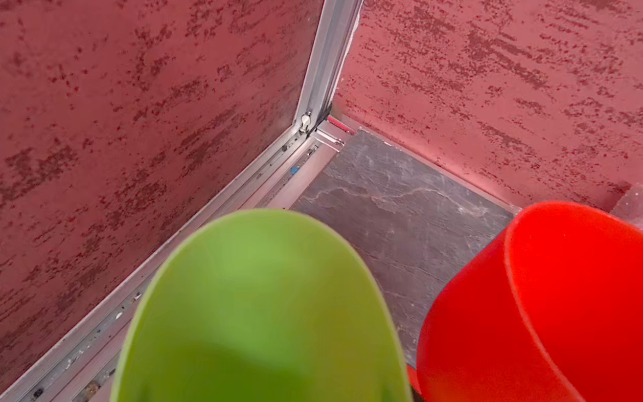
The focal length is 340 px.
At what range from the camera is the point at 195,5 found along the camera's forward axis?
7.98 inches

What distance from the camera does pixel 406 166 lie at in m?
0.411

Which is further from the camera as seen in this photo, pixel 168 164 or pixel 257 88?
pixel 257 88

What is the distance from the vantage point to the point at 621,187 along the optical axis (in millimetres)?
385

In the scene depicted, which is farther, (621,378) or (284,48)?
(284,48)

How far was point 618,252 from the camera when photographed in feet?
0.496

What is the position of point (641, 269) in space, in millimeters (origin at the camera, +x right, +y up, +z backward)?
(116, -24, -150)

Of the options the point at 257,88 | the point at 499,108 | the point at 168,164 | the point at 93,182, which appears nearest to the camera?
the point at 93,182

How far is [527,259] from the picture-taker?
0.526 feet

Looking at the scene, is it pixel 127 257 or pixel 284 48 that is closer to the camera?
pixel 127 257

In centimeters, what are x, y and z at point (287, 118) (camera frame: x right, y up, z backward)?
(-4.8, 10.1, -45.3)

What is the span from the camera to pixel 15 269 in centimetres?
17.0

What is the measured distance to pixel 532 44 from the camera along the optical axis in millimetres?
350

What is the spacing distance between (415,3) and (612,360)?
1.076 feet

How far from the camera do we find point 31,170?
0.496ft

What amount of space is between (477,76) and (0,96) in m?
0.397

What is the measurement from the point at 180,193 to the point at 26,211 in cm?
14.0

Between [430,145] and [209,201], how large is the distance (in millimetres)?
274

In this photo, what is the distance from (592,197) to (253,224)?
418mm

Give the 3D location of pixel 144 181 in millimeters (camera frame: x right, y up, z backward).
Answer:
(-133, 14, -241)

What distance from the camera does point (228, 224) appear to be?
0.311 feet

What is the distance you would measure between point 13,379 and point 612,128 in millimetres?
531

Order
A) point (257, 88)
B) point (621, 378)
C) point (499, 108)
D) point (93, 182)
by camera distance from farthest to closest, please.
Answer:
point (499, 108)
point (257, 88)
point (93, 182)
point (621, 378)
